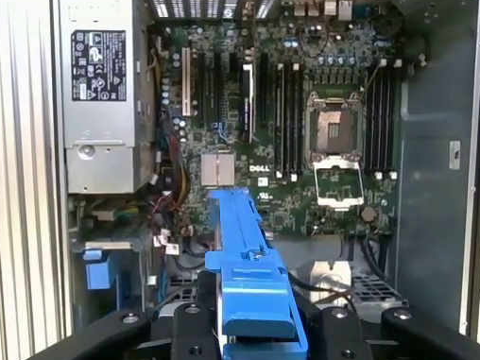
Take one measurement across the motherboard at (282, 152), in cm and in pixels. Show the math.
Physical size ≈ 28.8 cm
Endpoints: (281, 18), (283, 234)
Size in the image = sqrt((283 - 281)^2 + (234 - 18)^2) = 216 px
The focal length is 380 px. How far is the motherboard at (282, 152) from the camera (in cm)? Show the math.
Distance from the camera = focal length * physical size / size in the image = 380 * 28.8 / 216 = 50.7 cm
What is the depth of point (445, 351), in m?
0.099
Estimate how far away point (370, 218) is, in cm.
51.5
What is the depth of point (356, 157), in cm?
50.7
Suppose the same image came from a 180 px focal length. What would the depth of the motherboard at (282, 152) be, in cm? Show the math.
Distance from the camera = focal length * physical size / size in the image = 180 * 28.8 / 216 = 24.0 cm
